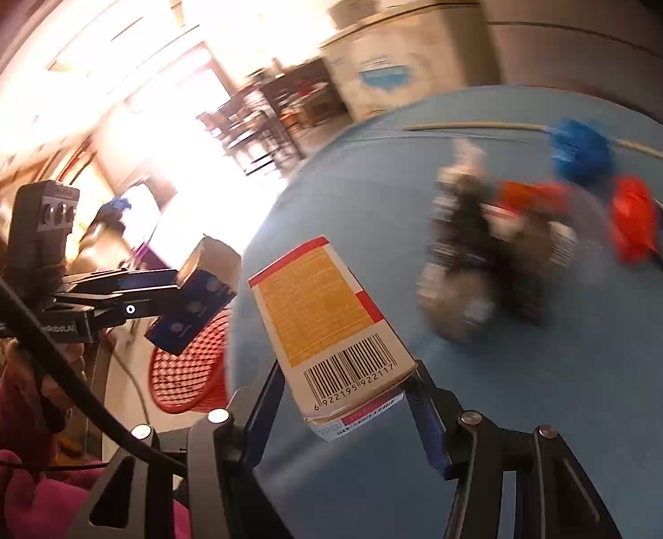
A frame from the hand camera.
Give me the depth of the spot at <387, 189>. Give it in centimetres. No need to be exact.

Looks like 31 centimetres.

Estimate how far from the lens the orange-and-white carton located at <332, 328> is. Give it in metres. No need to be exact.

Depth: 0.10 metres.

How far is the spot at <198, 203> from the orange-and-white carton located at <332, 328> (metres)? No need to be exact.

Close to 3.55 metres.

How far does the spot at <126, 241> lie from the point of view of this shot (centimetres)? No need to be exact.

Depth: 261 centimetres.

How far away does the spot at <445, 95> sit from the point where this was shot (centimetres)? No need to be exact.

Roughly 50 centimetres from the viewpoint.

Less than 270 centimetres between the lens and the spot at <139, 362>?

yes

